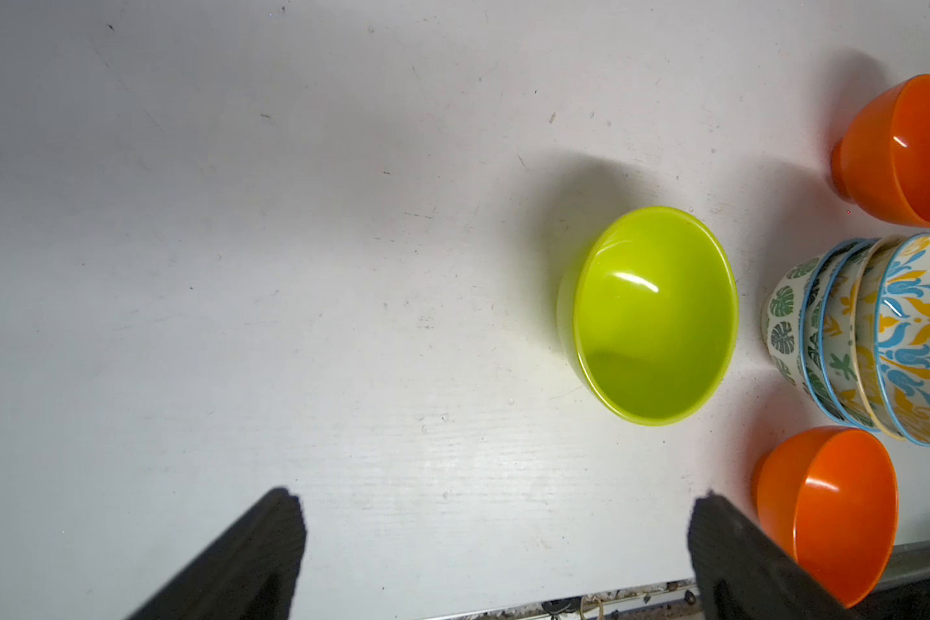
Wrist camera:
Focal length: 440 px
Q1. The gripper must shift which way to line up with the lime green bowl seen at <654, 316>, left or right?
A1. right

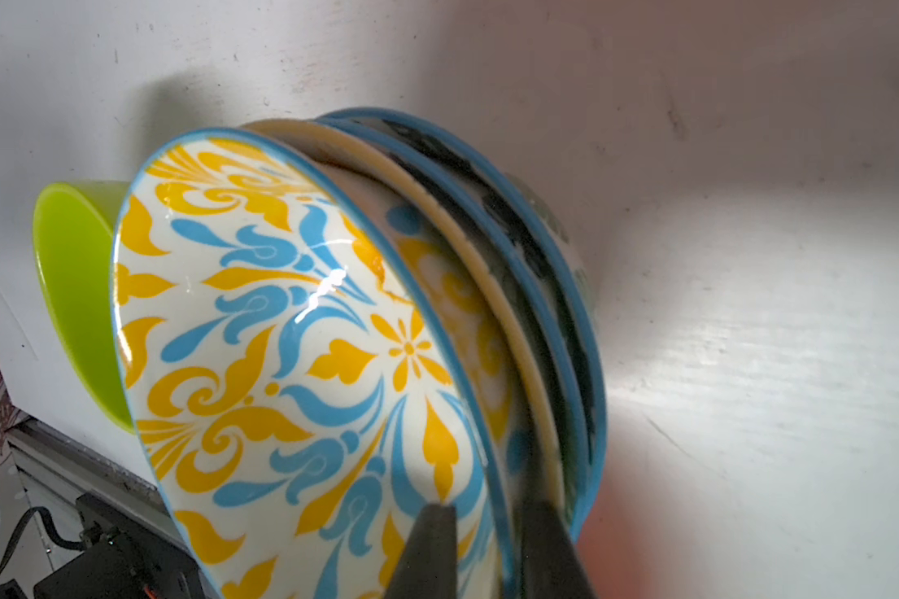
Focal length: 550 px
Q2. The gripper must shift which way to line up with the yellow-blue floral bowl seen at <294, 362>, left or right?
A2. left

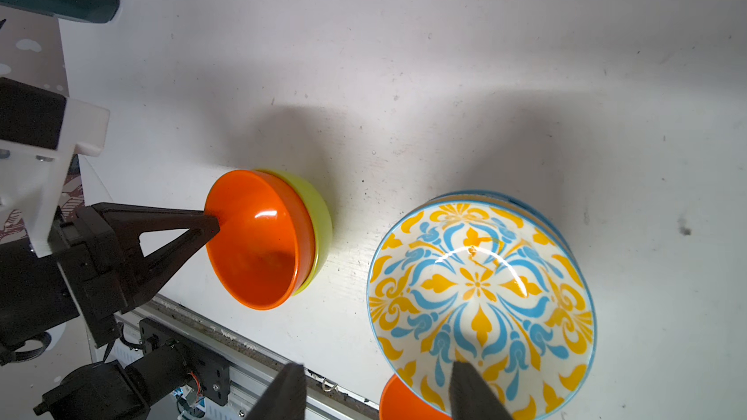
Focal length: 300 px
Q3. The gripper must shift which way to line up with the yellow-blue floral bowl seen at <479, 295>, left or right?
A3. right

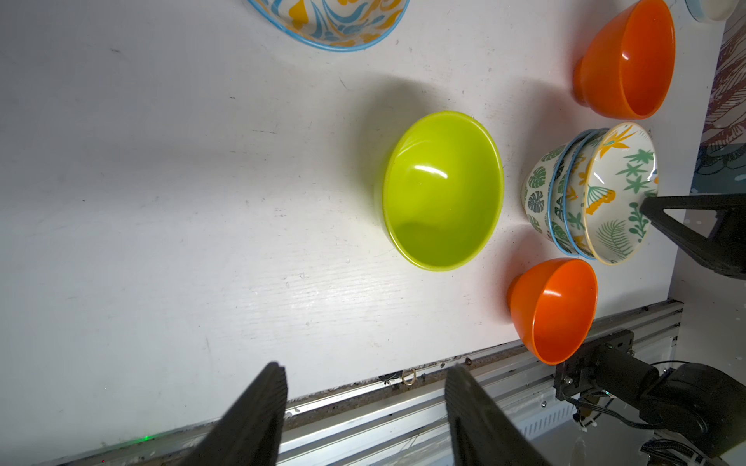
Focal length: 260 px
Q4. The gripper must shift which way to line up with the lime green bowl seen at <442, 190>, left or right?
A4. right

